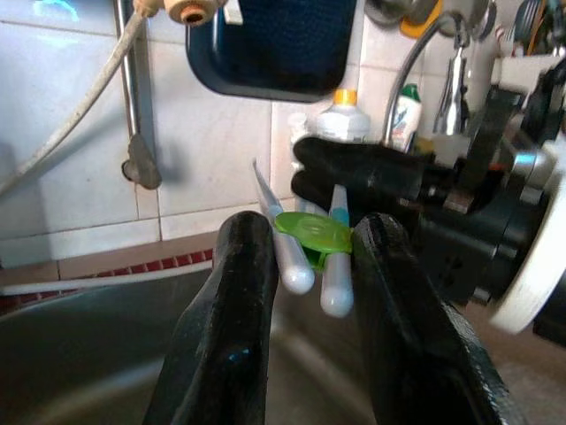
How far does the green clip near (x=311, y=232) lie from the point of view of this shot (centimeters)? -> 11 cm
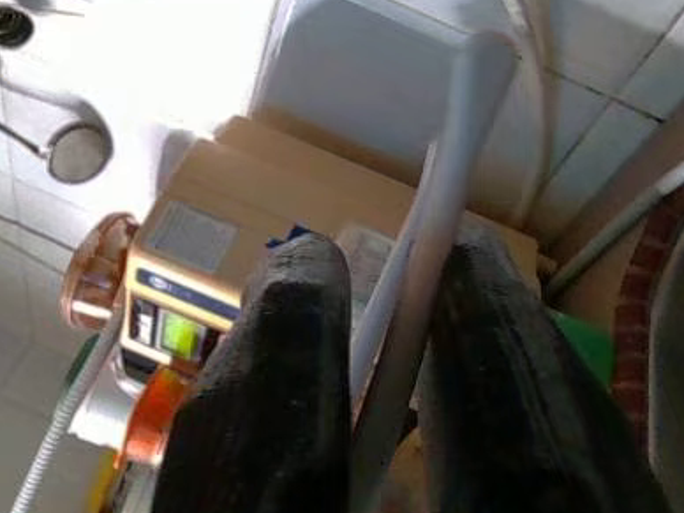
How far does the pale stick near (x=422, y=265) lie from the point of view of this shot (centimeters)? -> 9 cm
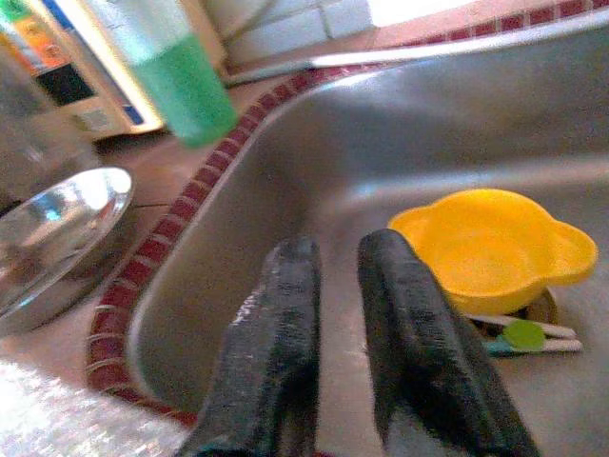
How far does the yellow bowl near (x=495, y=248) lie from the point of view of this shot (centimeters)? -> 31 cm
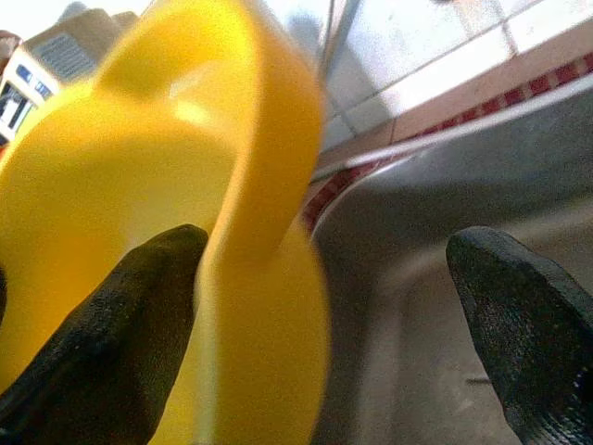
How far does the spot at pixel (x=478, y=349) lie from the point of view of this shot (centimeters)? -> 8 cm
